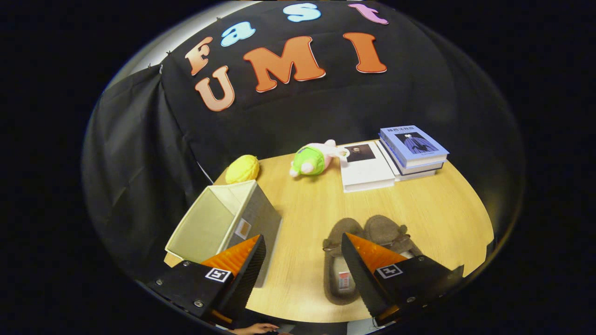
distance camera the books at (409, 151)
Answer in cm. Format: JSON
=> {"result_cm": 35.0}
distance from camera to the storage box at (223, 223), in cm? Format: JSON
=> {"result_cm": 41.3}
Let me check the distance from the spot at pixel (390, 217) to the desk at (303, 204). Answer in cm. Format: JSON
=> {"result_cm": 25.5}
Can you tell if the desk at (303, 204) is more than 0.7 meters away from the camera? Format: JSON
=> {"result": false}
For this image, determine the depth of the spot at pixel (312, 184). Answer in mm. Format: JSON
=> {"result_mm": 522}
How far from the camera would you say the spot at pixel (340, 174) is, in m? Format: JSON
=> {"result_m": 0.516}
